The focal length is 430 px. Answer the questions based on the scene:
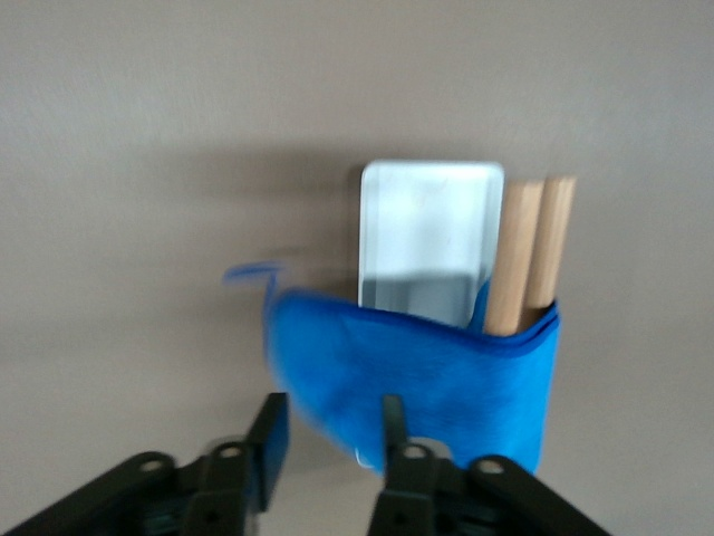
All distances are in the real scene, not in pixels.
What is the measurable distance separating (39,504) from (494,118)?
16.72 inches

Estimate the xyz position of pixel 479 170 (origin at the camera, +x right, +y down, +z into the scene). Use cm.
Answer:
(8.6, -7.5, 31.4)

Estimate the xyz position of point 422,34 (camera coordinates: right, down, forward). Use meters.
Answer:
(0.041, -0.159, 0.286)

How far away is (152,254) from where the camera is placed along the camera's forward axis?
279mm

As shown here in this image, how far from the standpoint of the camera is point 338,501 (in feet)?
1.209

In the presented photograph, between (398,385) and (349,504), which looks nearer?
(398,385)

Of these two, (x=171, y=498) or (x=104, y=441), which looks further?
(x=104, y=441)

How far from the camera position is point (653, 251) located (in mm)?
386

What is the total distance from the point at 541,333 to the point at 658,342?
0.288 m

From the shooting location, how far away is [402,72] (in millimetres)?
289

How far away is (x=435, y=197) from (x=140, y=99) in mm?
201

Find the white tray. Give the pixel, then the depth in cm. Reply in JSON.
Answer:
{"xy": [430, 223], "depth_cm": 32.0}

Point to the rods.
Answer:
[533, 247]

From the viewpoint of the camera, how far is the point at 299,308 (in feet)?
0.783

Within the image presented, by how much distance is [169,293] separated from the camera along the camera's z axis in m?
0.288

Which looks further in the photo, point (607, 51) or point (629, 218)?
point (629, 218)

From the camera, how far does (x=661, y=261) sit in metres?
0.391

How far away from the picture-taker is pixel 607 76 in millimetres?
329

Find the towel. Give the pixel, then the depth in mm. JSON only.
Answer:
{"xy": [446, 380], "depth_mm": 210}

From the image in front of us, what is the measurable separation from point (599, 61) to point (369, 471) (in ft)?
1.232
